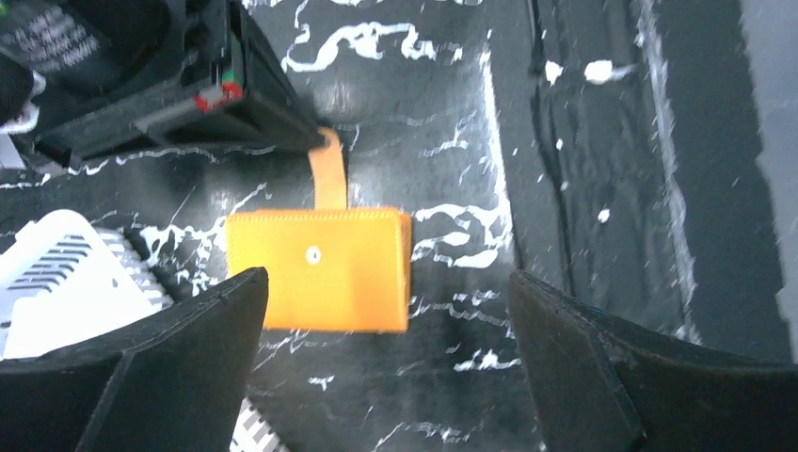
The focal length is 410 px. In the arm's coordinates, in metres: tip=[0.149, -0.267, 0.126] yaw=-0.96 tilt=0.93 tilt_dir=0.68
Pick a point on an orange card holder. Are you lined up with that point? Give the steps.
Orange card holder: at (320, 268)
Spot straight below the gripper: (401, 267)
Error right in the image: about -0.047 m
Error up in the image: about -0.001 m
Image right, in the arm's axes = (cos(yaw), sin(yaw)) = (cos(-0.96), sin(-0.96)) = (0.574, -0.819)
Image up, in the arm's axes = (-sin(yaw), cos(yaw)) = (0.819, 0.574)
Move = error right * image right + error up * image up = -0.047 * (0.574, -0.819) + (-0.001) * (0.819, 0.574) = (-0.028, 0.038) m
New position = tip + move = (0.149, -0.267) + (-0.028, 0.038) = (0.121, -0.229) m
Length of the move = sqrt((-0.028)^2 + 0.038^2) = 0.047 m
Lined up (within 0.02 m)? 0.047 >= 0.02, so no
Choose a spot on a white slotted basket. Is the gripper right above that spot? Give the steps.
White slotted basket: at (66, 273)
Spot straight below the gripper: (401, 267)
Error right in the image: about -0.229 m
Error up in the image: about -0.007 m
Image right, in the arm's axes = (cos(yaw), sin(yaw)) = (cos(-0.96), sin(-0.96)) = (0.574, -0.819)
Image up, in the arm's axes = (-sin(yaw), cos(yaw)) = (0.819, 0.574)
Move = error right * image right + error up * image up = -0.229 * (0.574, -0.819) + (-0.007) * (0.819, 0.574) = (-0.137, 0.184) m
New position = tip + move = (0.149, -0.267) + (-0.137, 0.184) = (0.012, -0.083) m
Length of the move = sqrt((-0.137)^2 + 0.184^2) = 0.229 m
Lined up (within 0.02 m)? 0.229 >= 0.02, so no
